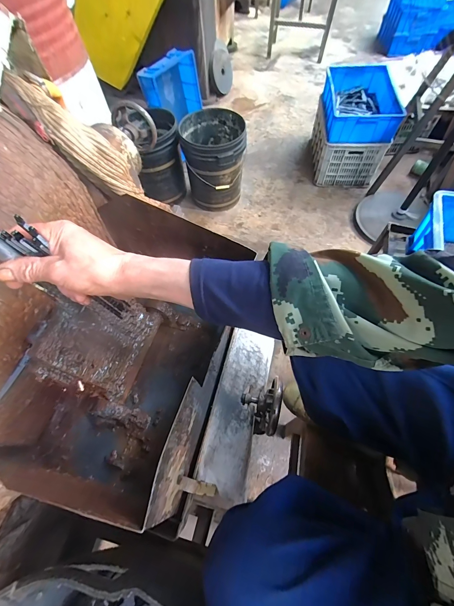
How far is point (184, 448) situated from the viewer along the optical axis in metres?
0.36

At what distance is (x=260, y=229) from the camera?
5.578 feet

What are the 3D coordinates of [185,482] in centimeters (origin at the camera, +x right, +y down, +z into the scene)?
(-5.7, 24.5, 36.6)

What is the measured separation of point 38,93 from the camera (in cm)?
39.0

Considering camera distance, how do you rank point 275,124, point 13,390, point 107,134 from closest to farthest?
1. point 13,390
2. point 107,134
3. point 275,124

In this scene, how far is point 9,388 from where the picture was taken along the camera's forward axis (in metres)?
0.38

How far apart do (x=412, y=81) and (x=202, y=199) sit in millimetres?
1495

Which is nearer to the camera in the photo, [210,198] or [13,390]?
[13,390]

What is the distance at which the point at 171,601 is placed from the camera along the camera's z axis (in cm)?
28.8

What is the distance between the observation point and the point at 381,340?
240 mm

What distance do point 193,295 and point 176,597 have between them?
0.34 metres

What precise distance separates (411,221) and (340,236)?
0.37 m

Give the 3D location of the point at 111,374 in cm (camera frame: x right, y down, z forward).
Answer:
(-19.2, 11.8, 44.3)

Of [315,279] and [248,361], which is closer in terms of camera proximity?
[315,279]

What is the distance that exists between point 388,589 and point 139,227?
1.841 feet

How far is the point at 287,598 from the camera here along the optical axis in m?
0.22

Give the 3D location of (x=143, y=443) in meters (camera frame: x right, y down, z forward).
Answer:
(-0.141, 0.238, 0.452)

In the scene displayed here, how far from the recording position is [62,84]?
1313 mm

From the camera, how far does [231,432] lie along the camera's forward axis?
0.49 metres

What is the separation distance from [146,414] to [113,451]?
7.8cm

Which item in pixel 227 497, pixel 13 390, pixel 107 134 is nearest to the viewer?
pixel 13 390

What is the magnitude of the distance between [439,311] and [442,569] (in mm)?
219

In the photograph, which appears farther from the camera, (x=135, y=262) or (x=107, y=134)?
(x=107, y=134)
